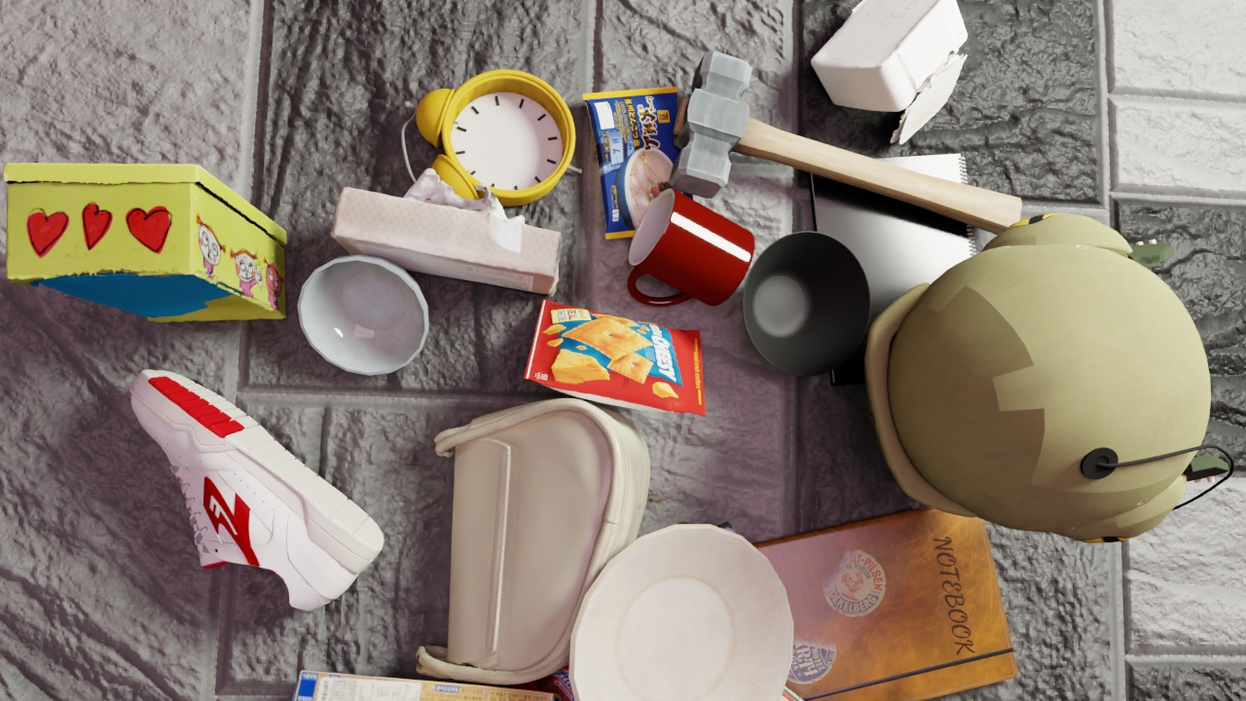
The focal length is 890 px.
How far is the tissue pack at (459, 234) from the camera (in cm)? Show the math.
Edge pixels: (335, 214), (559, 253)
Real span ≈ 18.9 cm
Span in pixels = √((559 - 335)² + (253 - 214)²) = 227 px
Distance from the camera = focal length · real span / span in pixels = 890 · 18.9 / 227 = 74.1 cm
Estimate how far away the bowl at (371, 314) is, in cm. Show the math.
Edge pixels: (298, 314), (428, 315)
Real span ≈ 10.9 cm
Span in pixels = √((428 - 298)² + (315 - 314)²) = 130 px
Distance from the camera = focal length · real span / span in pixels = 890 · 10.9 / 130 = 74.6 cm
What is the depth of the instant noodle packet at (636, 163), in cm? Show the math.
Edge pixels: (614, 91), (630, 238)
Real span ≈ 13.3 cm
Span in pixels = √((630 - 614)² + (238 - 91)²) = 148 px
Distance from the camera = focal length · real span / span in pixels = 890 · 13.3 / 148 = 80.0 cm
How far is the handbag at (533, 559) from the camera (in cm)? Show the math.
Edge pixels: (533, 402), (533, 680)
Real span ≈ 23.2 cm
Span in pixels = 680 - 402 = 278 px
Distance from the camera = focal length · real span / span in pixels = 890 · 23.2 / 278 = 74.3 cm
